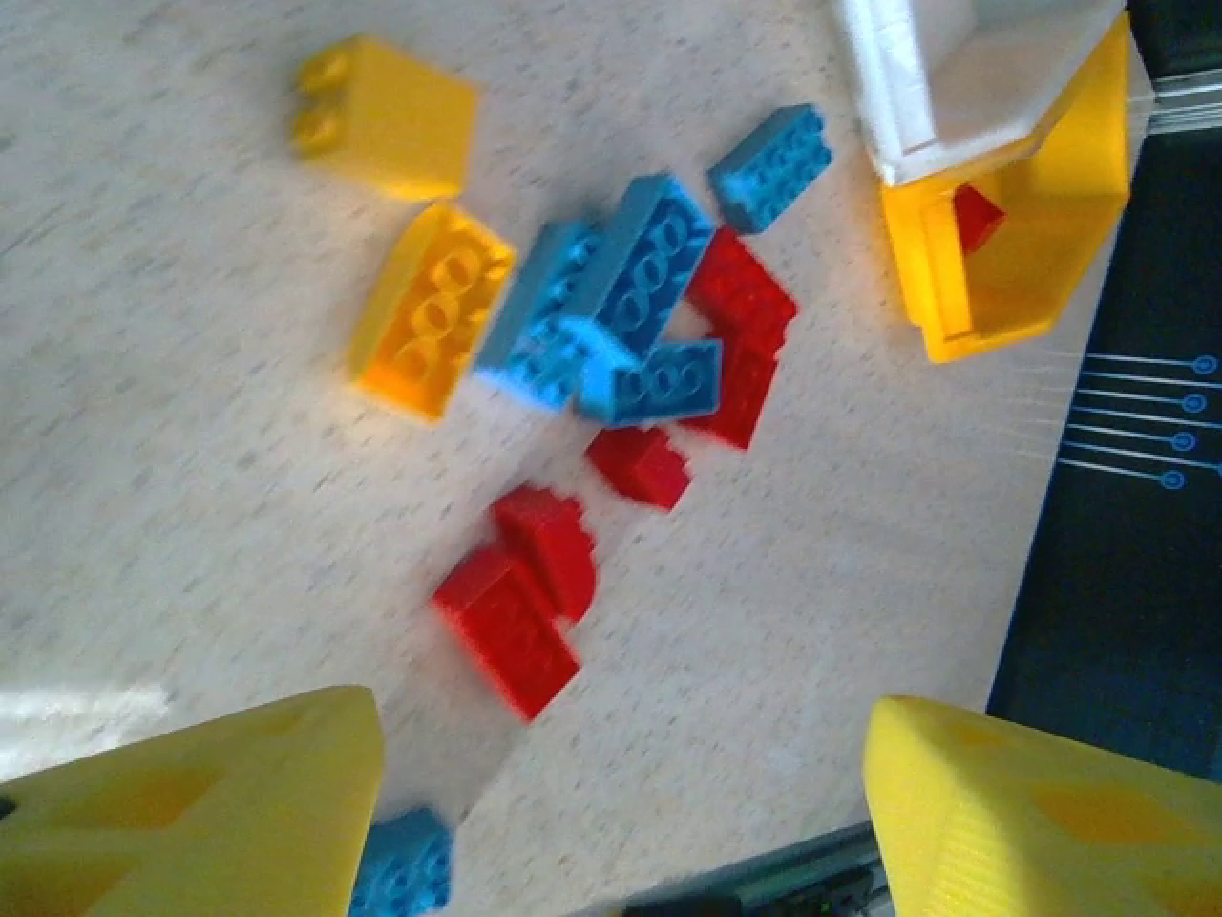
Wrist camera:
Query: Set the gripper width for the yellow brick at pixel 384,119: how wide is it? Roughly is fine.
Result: approximately 5 cm
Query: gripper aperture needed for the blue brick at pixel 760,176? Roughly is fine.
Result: approximately 4 cm
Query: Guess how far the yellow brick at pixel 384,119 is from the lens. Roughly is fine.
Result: approximately 20 cm
